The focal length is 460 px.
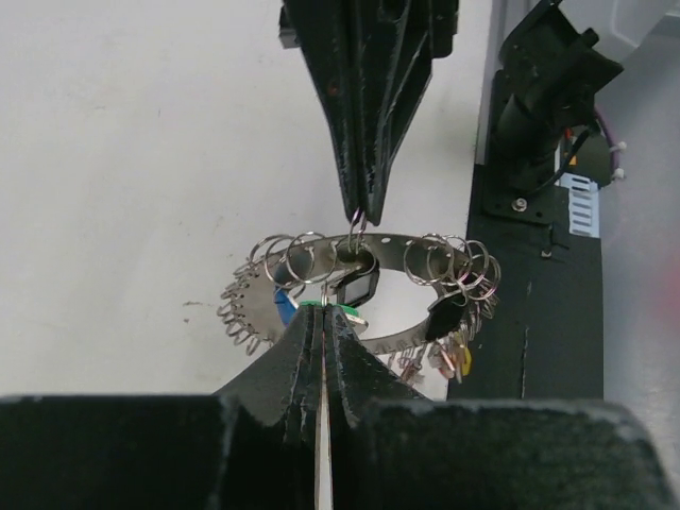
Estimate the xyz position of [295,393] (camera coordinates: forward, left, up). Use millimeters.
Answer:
(80, 8, -24)

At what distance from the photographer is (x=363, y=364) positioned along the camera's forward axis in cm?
9.4

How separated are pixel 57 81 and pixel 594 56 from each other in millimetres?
539

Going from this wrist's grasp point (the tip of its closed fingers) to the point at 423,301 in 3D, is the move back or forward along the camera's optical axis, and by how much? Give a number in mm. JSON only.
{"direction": "forward", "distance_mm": 267}

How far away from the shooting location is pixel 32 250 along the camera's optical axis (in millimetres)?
420

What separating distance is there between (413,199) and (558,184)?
156mm

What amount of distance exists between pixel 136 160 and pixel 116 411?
1.597ft

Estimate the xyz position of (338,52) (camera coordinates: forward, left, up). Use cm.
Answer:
(15.7, 0.1, 6.9)

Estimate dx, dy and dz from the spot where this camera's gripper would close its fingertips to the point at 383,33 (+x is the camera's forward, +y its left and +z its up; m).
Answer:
(0.003, -0.019, 0.093)

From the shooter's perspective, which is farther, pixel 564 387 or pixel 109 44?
pixel 109 44

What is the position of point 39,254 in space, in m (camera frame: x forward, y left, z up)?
(0.418, 0.278, 0.000)

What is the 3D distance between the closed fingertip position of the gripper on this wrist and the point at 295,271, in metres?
0.059

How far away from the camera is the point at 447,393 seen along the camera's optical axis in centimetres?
38.3

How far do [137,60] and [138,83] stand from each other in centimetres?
3.8

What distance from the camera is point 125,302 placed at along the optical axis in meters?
0.402

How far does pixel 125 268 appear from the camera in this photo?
41.6 cm

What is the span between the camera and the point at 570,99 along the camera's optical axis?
1.268 ft

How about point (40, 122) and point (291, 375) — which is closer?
point (291, 375)

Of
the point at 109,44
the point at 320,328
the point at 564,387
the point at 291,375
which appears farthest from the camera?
the point at 109,44

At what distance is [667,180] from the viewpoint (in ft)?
1.610

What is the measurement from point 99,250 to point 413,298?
294 millimetres

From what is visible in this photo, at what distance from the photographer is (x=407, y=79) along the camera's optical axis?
0.194 metres

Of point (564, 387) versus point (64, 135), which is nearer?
point (564, 387)

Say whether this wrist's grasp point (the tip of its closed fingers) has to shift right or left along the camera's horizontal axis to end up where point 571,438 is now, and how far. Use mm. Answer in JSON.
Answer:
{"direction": "right", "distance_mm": 21}

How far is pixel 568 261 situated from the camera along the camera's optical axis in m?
0.442

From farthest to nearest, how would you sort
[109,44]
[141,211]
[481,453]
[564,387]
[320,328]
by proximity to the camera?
[109,44]
[141,211]
[564,387]
[320,328]
[481,453]

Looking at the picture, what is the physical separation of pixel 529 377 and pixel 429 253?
24.9 centimetres
